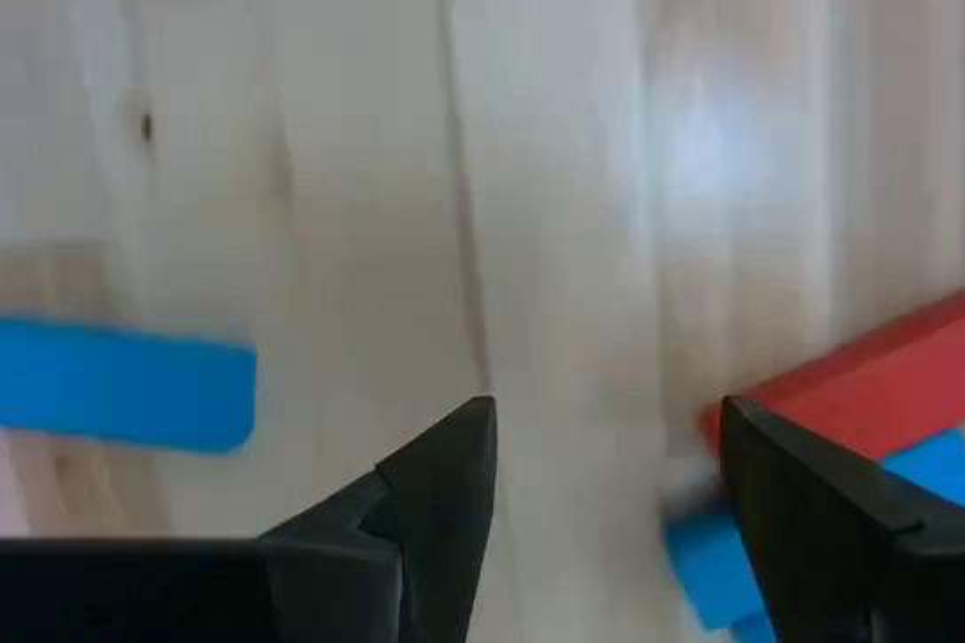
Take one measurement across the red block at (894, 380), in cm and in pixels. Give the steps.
Actual size ~ 2.7 cm
Edge pixels: (873, 333), (922, 439)
Size in pixels = sqrt((922 - 873)**2 + (439 - 333)**2) = 117 px
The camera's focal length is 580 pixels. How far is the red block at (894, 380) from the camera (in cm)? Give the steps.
Depth = focal length * actual size / size in pixels = 580 * 2.7 / 117 = 13.4 cm
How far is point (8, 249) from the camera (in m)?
0.149
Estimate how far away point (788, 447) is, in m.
0.082
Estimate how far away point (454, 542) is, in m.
0.079
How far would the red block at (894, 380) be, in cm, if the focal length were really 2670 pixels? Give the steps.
Depth = focal length * actual size / size in pixels = 2670 * 2.7 / 117 = 61.6 cm
